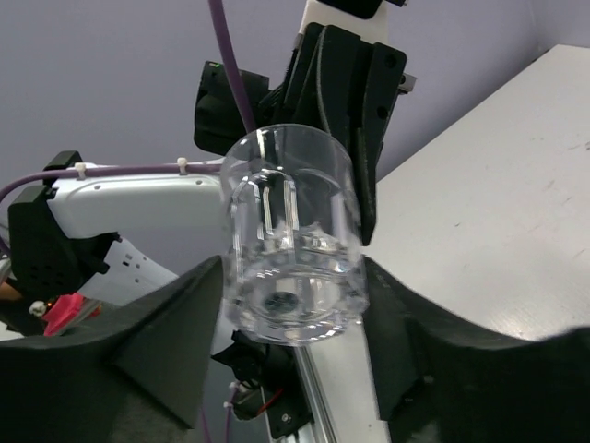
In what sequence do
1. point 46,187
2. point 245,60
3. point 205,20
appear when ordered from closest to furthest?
1. point 46,187
2. point 205,20
3. point 245,60

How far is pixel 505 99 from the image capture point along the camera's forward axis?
691 millimetres

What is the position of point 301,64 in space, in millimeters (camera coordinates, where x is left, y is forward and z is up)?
(0, 209, 90)

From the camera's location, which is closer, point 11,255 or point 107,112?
point 11,255

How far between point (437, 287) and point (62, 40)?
2.229 feet

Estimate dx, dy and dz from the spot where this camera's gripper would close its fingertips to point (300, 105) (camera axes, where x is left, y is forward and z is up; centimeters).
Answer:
(-0.5, 6.0, 8.4)

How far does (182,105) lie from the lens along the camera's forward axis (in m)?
0.639

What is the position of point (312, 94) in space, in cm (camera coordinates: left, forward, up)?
(-0.6, 20.7, 7.1)

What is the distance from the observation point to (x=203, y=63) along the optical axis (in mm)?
613

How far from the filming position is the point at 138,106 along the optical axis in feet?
2.041

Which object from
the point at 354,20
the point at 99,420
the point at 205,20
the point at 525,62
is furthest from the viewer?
the point at 525,62

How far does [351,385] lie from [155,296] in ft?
1.559

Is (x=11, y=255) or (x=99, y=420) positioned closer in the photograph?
(x=99, y=420)

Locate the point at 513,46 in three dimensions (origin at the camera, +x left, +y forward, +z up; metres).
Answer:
(-0.432, 0.735, 0.354)

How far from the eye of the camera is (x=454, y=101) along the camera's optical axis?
76.6 centimetres

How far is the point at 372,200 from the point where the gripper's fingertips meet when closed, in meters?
0.050

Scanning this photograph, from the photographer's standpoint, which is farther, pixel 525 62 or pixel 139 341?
pixel 525 62

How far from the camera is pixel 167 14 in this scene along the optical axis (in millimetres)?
566

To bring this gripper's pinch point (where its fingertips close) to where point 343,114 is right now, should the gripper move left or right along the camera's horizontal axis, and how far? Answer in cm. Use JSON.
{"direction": "right", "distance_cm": 2.7}

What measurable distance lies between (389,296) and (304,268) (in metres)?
0.027

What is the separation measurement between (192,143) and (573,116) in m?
0.647

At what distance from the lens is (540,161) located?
1.825 ft

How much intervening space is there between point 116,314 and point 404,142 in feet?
2.539

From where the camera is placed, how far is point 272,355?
55.2 centimetres

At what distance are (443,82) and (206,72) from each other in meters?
0.612

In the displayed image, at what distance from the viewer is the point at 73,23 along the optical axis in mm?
544

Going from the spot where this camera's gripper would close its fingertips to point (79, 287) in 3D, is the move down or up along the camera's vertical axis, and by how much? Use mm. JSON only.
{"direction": "down", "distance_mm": 53}
